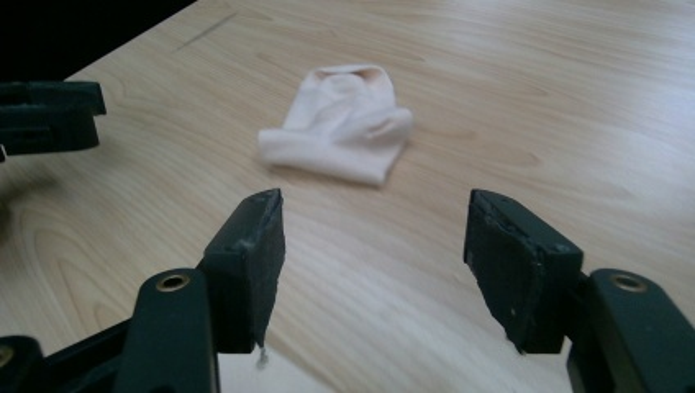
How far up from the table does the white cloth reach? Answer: approximately 2.4 cm
